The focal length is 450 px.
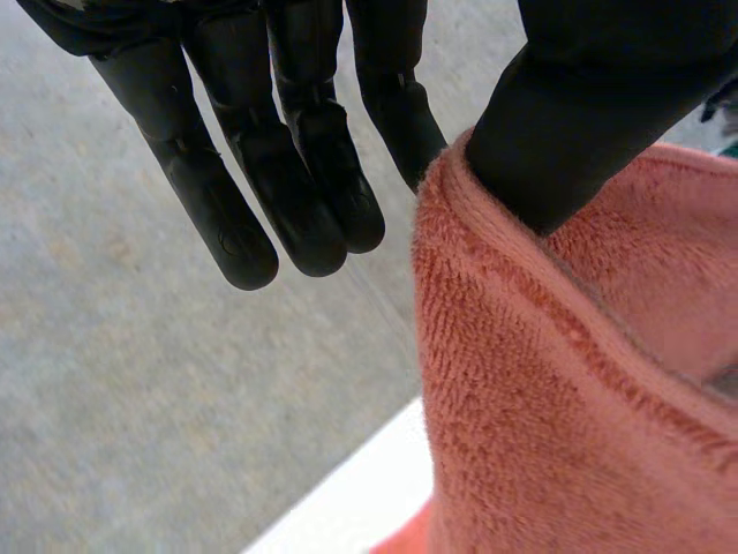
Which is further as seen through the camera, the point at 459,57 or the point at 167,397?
the point at 459,57

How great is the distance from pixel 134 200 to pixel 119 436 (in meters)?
0.30

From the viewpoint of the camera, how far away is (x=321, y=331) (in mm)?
644

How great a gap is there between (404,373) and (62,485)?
450mm

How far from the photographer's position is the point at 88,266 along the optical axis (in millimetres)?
561

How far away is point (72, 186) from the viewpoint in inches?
22.22

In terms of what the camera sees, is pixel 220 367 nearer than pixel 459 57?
Yes

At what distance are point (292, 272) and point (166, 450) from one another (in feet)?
0.91

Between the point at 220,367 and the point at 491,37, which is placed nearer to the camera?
the point at 220,367

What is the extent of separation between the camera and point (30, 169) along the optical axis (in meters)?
0.55

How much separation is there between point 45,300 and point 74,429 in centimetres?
16.0

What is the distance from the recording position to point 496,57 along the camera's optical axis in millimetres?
792

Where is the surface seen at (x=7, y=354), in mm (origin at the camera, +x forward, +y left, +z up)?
(526, 425, -87)

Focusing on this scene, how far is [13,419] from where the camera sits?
1.709 feet

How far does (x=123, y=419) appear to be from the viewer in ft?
1.82

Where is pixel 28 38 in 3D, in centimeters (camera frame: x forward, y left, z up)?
(56.7, 43.1, 30.5)

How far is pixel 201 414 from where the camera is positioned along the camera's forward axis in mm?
583

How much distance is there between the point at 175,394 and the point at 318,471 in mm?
218

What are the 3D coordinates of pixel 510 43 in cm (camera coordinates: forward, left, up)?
(80.5, -25.1, 42.6)

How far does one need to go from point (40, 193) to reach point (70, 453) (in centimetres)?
31.8

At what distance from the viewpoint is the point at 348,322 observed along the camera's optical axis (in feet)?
2.16
